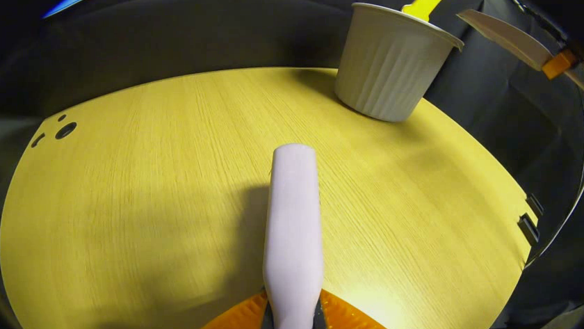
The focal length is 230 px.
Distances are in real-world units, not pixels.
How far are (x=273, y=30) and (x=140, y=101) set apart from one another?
324 millimetres

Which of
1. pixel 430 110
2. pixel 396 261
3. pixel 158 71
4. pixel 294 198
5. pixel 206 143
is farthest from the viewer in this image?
pixel 430 110

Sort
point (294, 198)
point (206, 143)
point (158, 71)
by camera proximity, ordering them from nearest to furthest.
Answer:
1. point (294, 198)
2. point (206, 143)
3. point (158, 71)

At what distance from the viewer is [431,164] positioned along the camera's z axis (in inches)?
13.49

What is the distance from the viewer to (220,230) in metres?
0.19

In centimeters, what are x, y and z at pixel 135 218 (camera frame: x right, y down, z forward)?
(-15.6, 5.4, 17.6)

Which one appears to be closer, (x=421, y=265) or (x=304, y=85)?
(x=421, y=265)

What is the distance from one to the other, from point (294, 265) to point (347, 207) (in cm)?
14.2

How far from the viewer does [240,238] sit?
0.19 m

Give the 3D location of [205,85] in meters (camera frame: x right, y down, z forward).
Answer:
(-0.169, -0.181, 0.393)

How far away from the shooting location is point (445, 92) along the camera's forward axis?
75.1 centimetres

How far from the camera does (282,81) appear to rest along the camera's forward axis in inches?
17.92

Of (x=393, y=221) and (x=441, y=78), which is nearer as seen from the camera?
(x=393, y=221)

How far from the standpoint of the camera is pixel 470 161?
0.40 metres

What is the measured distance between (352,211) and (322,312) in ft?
0.50

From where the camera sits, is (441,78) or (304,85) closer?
(304,85)

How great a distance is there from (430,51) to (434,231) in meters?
0.33

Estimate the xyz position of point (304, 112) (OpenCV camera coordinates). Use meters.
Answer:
(0.022, -0.102, 0.372)

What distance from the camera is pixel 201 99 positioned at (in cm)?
35.3

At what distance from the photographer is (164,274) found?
144 mm

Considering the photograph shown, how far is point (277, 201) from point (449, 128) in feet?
1.97

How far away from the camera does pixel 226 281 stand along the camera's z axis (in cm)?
15.4

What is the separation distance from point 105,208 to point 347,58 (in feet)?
1.52
